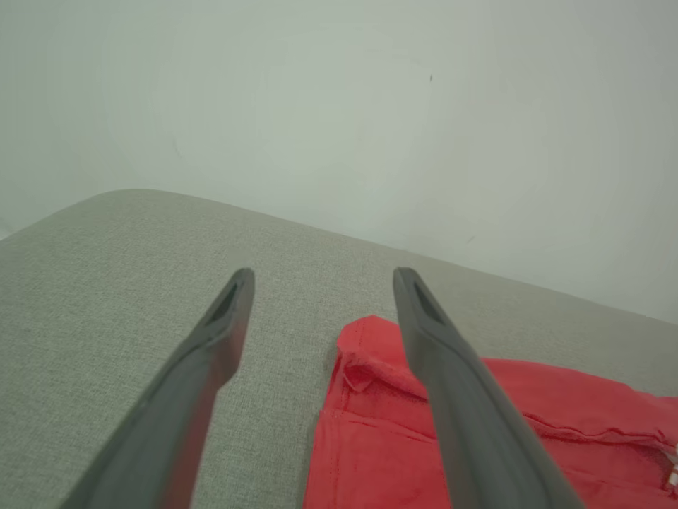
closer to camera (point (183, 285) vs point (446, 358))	point (446, 358)
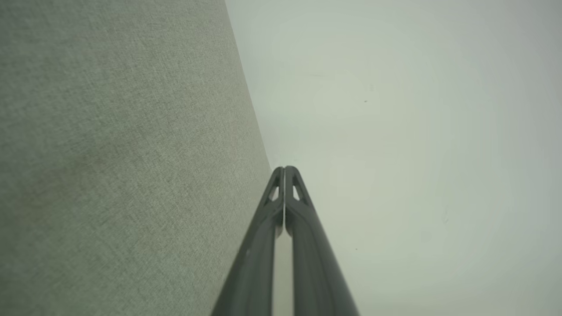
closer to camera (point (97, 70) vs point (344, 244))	point (97, 70)
